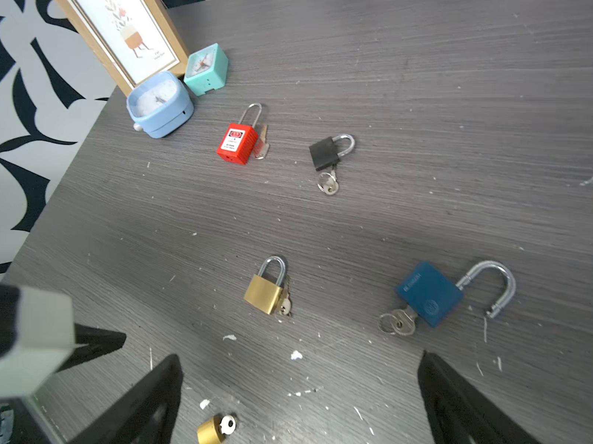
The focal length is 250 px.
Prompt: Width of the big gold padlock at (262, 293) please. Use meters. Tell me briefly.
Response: Probably around 0.034 meters.

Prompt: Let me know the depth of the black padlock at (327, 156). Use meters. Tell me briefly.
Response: 0.277 meters, roughly.

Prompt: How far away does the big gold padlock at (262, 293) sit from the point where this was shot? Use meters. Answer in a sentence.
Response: I'd estimate 0.252 meters.

